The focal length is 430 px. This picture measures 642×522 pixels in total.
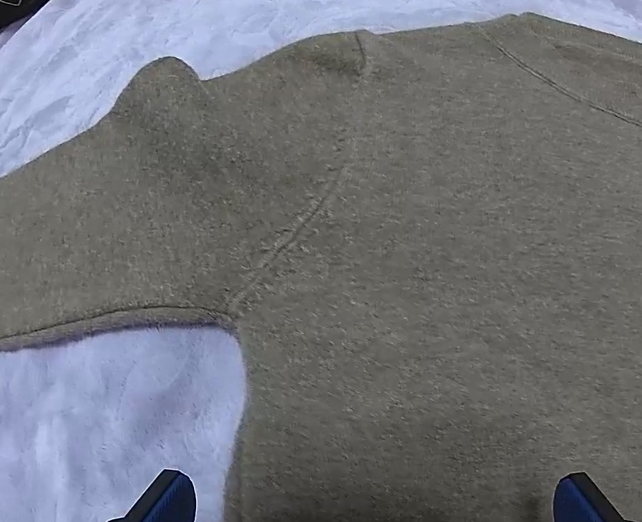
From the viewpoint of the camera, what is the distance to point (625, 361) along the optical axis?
14.6 cm

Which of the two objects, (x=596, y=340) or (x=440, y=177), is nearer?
(x=596, y=340)

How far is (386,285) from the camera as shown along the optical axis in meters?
0.177

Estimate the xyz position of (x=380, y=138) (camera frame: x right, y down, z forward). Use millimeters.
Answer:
(29, -63, 212)

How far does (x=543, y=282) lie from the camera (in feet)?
0.552

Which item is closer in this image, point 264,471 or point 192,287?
point 264,471

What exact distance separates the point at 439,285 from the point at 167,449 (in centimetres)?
13.7

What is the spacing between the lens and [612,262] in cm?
16.8

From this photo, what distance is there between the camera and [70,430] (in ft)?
0.579

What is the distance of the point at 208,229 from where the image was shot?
20.1 centimetres

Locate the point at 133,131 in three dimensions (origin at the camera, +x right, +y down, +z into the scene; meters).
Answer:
(-0.109, -0.079, 0.228)

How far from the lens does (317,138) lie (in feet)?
0.708

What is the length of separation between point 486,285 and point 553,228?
0.153ft

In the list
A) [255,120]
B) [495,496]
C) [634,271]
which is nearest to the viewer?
[495,496]

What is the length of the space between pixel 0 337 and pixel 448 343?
0.809 feet

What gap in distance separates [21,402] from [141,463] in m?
0.090

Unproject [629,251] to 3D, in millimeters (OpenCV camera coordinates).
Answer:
(145, -12, 169)

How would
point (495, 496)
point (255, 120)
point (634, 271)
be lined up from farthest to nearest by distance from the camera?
point (255, 120), point (634, 271), point (495, 496)

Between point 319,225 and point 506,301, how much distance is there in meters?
0.088

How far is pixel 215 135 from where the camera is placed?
0.707 feet

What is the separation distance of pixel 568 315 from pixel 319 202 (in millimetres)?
121

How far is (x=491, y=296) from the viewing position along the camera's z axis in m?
0.169

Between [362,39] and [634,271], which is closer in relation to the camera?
[634,271]
